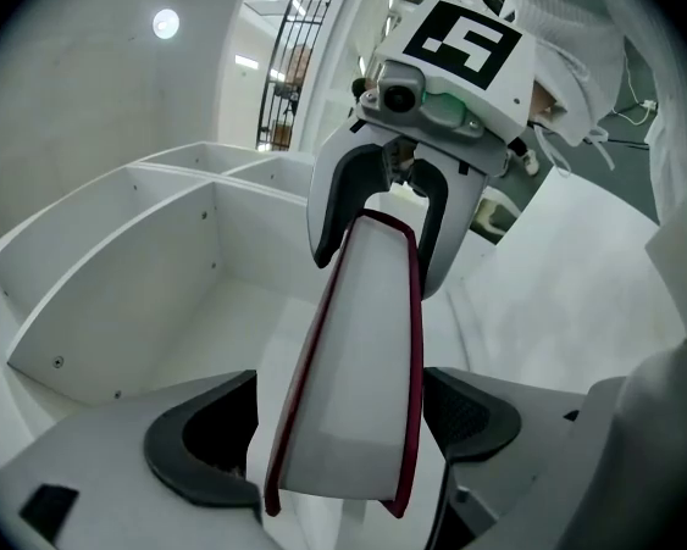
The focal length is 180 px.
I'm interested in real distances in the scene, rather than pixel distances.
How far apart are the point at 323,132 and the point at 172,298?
4.102 metres

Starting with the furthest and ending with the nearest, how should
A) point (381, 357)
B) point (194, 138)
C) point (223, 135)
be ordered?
point (223, 135) > point (194, 138) > point (381, 357)

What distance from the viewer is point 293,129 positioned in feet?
9.623

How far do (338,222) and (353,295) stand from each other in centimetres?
6.0

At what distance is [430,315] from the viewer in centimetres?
57.3

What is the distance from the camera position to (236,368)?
28.7 cm

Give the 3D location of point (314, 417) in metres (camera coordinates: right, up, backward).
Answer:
(-0.012, -0.057, -0.062)

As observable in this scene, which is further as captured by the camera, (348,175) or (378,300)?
(348,175)

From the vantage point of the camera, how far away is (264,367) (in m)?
0.307

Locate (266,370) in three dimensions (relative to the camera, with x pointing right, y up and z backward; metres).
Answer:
(-0.143, -0.178, -0.305)

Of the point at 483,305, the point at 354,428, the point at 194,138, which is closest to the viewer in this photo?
the point at 354,428

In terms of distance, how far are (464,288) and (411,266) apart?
29.73 inches

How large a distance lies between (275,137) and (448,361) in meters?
4.639

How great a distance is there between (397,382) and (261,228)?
1.126 ft

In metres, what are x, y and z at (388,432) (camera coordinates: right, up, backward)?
(0.020, -0.067, -0.063)

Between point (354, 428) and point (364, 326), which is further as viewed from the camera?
point (364, 326)

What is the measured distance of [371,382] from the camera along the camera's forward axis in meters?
0.076

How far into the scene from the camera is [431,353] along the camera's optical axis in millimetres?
467

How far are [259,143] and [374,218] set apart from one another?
473.1cm

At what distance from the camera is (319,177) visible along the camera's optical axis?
121 millimetres

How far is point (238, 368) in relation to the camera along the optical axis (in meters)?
0.289

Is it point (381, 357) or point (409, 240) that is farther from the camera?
point (409, 240)

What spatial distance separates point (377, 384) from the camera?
7.6cm
